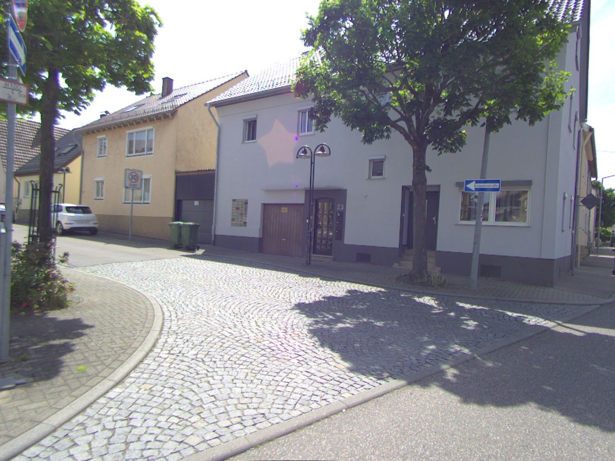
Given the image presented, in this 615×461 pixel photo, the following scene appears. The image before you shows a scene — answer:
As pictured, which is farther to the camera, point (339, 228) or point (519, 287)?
point (339, 228)

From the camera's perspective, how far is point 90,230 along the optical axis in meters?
20.0

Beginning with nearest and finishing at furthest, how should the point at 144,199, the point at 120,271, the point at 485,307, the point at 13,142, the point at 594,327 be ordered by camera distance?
1. the point at 594,327
2. the point at 485,307
3. the point at 120,271
4. the point at 144,199
5. the point at 13,142

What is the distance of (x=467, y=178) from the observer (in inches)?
373

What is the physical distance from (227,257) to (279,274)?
12.0 feet

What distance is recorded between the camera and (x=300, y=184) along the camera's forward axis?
15118 millimetres

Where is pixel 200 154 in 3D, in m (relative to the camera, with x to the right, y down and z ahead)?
(-6.03, -4.10, 21.09)

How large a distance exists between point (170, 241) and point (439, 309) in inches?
464

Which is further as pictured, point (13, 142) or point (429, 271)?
point (13, 142)

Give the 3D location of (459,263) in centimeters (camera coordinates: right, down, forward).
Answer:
(462, 98, 1168)

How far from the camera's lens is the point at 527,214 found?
425 inches

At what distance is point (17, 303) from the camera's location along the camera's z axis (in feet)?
17.0

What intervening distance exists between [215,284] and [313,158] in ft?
25.9

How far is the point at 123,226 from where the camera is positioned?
21872mm

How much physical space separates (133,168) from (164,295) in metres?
16.9

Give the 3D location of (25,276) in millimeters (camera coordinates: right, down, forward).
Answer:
(-4065, 633, 5336)

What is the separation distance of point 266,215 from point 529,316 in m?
11.1

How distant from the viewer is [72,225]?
61.9 ft

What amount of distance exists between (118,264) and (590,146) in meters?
26.4

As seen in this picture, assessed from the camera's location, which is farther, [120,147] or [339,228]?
[120,147]

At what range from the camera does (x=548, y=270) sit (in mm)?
10480

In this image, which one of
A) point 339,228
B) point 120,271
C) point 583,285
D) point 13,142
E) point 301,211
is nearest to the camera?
point 120,271

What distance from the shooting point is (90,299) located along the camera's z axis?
6118 mm
